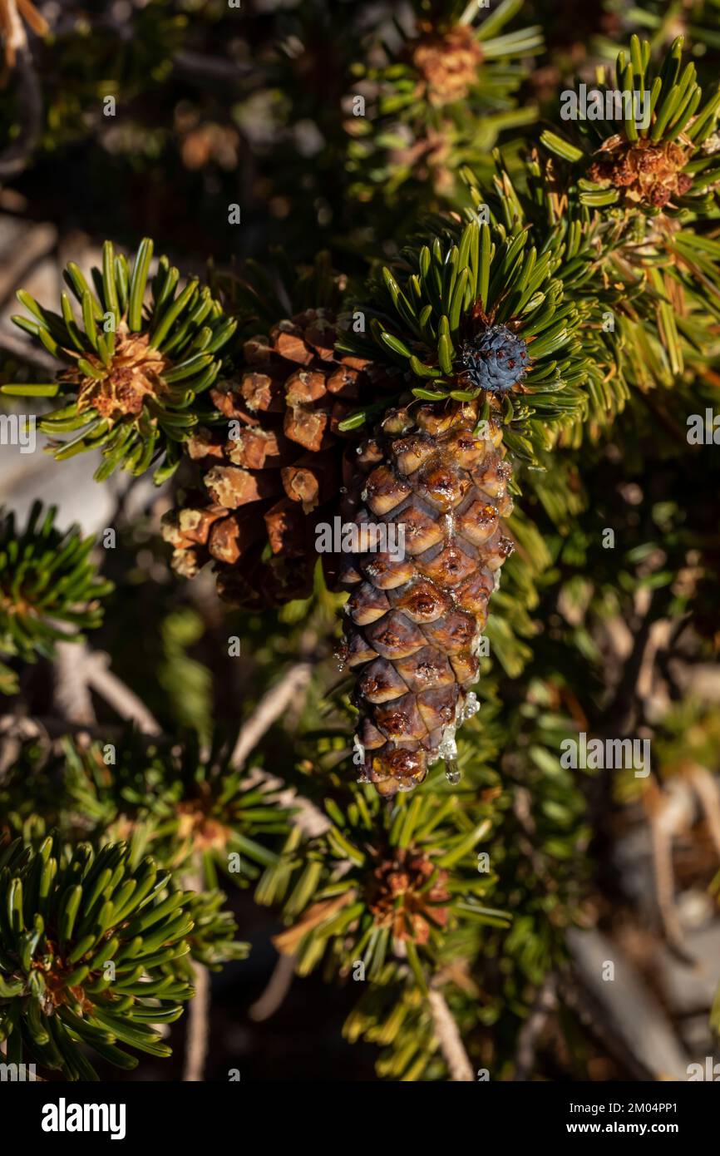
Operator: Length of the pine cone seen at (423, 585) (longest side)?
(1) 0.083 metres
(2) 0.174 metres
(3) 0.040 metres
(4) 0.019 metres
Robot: (1) 0.083 metres
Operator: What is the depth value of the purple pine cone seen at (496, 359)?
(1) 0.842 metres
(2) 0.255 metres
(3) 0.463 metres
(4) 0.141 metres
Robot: (2) 0.255 metres
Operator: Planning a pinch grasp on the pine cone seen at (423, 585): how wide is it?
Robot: 0.032 metres
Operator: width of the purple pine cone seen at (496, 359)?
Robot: 0.013 metres
